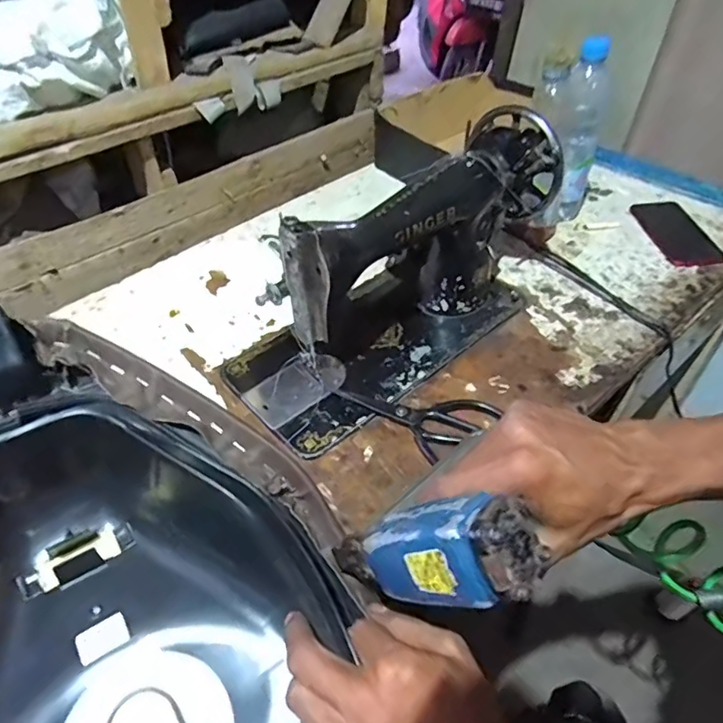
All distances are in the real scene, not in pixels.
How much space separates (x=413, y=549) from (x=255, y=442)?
13.8 centimetres

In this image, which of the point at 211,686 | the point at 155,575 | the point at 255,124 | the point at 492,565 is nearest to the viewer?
the point at 492,565

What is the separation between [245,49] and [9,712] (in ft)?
3.166

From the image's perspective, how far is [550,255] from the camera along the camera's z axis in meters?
0.741

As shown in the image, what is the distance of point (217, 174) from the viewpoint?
36.97 inches

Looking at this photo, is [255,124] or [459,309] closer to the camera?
[459,309]

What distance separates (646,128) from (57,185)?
41.60 inches

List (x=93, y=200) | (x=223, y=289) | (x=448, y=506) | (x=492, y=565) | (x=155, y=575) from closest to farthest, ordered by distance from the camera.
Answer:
(x=492, y=565) < (x=448, y=506) < (x=155, y=575) < (x=223, y=289) < (x=93, y=200)

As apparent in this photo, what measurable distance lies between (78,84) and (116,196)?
0.639 feet

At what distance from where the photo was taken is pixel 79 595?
365mm

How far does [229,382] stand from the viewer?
0.605m

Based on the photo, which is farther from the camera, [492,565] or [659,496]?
[659,496]

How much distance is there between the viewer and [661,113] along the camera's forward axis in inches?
37.99

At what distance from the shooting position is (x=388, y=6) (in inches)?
38.99

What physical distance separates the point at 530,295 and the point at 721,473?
1.343ft

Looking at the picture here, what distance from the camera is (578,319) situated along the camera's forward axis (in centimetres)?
66.7

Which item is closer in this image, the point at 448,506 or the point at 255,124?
the point at 448,506

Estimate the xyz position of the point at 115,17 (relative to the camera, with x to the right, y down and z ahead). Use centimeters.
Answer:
(-36.4, -50.9, 78.5)

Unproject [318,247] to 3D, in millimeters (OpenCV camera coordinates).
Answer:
(-39, -103, 480)

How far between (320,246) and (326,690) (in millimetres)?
343

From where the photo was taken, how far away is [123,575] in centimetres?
37.8

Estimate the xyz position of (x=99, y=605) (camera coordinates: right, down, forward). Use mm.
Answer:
(-181, 168, 361)

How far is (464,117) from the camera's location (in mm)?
931
